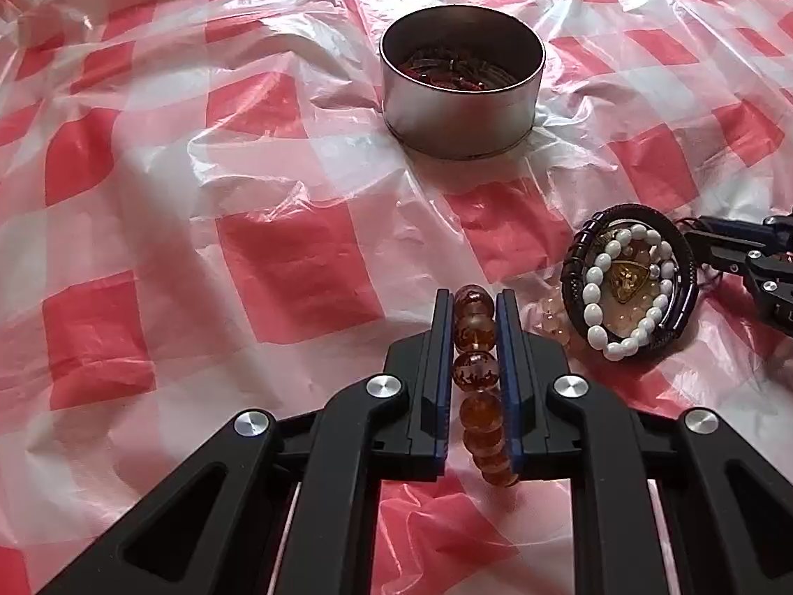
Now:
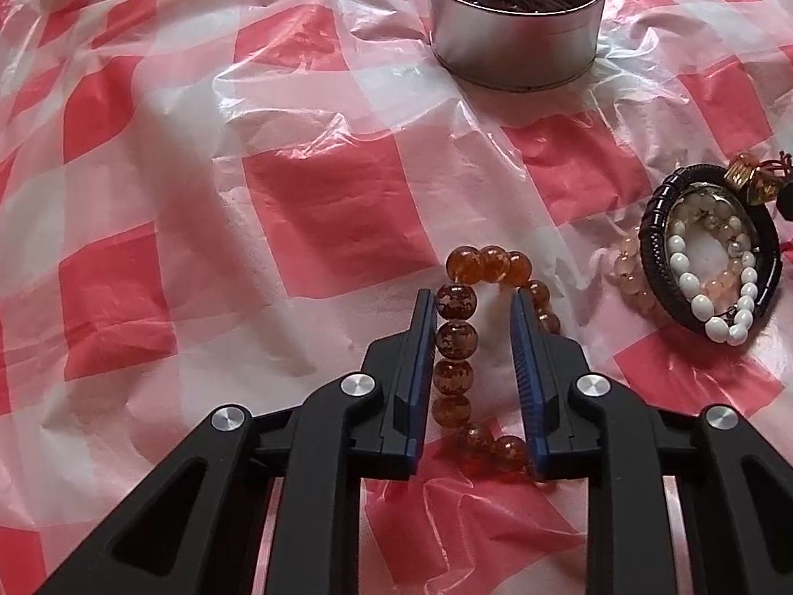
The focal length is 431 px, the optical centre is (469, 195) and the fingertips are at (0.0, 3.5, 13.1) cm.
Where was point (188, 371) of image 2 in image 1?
[166, 406]
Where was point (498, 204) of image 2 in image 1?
[437, 265]
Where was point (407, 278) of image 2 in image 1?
[359, 328]
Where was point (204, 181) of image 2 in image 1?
[183, 239]
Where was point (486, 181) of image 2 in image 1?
[427, 244]
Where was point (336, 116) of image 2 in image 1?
[297, 184]
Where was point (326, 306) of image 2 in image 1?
[289, 351]
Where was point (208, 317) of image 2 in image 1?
[184, 358]
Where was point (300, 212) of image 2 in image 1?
[265, 270]
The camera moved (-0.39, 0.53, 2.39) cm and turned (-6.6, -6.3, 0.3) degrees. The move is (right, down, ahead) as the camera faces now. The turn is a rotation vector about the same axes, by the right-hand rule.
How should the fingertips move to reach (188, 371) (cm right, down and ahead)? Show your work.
Match in image 1: (166, 406)
Lens distortion: too large to triangulate
Depth by eye ≈ 11.6 cm
Right of the camera ≈ -9.7 cm
Down from the camera ≈ 6.0 cm
From the fingertips = (right, down, depth) − fingertips = (-9.7, 6.0, 11.6) − (0.0, 3.5, 13.1) = (-9.7, 2.5, -1.5) cm
Between the fingers? no
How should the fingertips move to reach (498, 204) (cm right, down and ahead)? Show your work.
Match in image 1: (437, 265)
Lens distortion: small
With the camera's turn undone = (437, 265) rotated by (6.6, 6.3, -0.3) degrees = (485, 215)
Shift in x = 485 − 498 = -13 px
Pixels from centre = 485 − 469 = 16 px
Depth = (focal length × move right − pixels from centre × move ahead) / shift = (431 × (-0.39) − 16 × 2.39) / (-13) = (-168.09 − 38.24) / (-13) = -206.33 / (-13) = 15.9 cm
Right of the camera = (x − centre x) × depth / focal length = (498 − 469) × 15.9 / 431 = 1.1 cm
Down from the camera = (y − centre y) × depth / focal length = (204 − 195) × 15.9 / 431 = 0.3 cm
From the fingertips = (right, down, depth) − fingertips = (1.1, 0.3, 15.9) − (0.0, 3.5, 13.1) = (1.1, -3.2, 2.8) cm
Between the fingers? no
